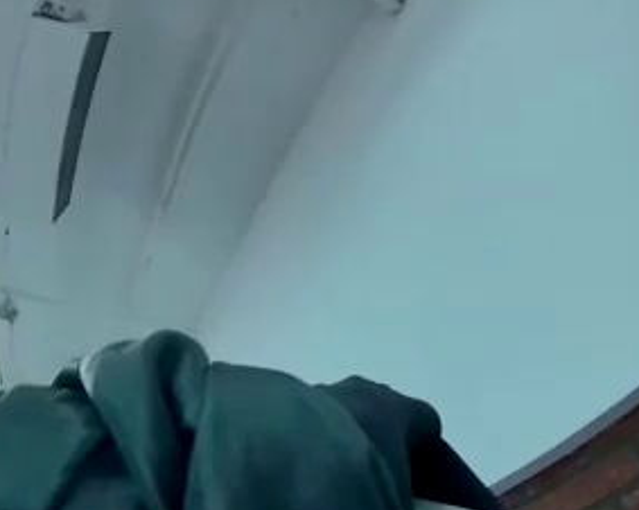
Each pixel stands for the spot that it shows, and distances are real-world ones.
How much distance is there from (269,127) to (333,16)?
1.896ft

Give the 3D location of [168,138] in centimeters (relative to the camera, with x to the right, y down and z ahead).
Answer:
(-73.5, -58.3, 160.6)

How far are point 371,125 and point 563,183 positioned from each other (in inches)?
28.26

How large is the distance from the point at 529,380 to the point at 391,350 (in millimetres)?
278

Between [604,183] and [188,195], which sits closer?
[604,183]

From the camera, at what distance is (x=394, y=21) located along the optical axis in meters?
1.231

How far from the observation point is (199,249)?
197.3 cm

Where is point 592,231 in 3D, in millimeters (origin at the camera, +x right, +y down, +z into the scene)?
(348, -43, 367)

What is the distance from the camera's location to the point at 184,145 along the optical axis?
1.631 meters

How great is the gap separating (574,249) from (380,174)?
0.574m

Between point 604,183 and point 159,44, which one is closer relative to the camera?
point 604,183

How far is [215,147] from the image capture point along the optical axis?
65.70 inches

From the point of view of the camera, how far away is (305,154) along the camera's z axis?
150.7 centimetres

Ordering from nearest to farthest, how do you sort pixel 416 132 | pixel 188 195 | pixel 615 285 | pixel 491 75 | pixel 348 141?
pixel 615 285, pixel 491 75, pixel 416 132, pixel 348 141, pixel 188 195

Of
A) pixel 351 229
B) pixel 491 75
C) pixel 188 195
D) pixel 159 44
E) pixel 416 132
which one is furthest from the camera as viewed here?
pixel 188 195

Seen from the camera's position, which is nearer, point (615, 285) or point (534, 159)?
point (615, 285)

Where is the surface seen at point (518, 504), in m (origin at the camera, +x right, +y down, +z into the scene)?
(0.305, 0.371, 0.380)

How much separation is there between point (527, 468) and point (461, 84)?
0.773 meters

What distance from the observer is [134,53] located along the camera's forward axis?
1.360 meters

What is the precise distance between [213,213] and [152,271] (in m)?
0.568

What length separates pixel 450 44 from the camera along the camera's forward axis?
2.725ft

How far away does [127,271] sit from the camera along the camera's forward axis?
1975mm

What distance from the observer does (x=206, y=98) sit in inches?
60.12
